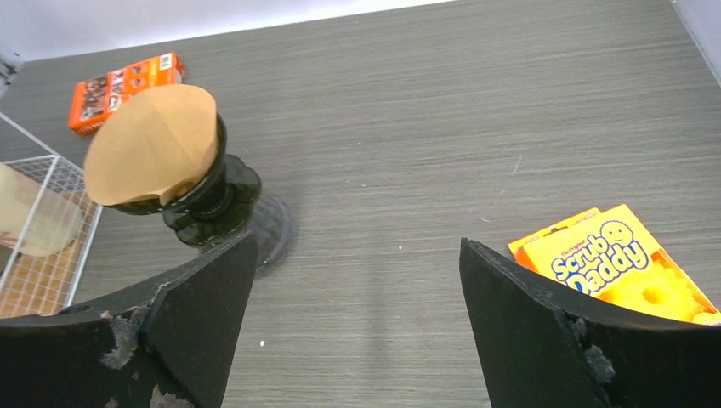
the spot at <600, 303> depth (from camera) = 85 millimetres
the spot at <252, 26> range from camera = 634 millimetres
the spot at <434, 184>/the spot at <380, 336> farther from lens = the spot at <434, 184>
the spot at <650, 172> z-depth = 388 millimetres
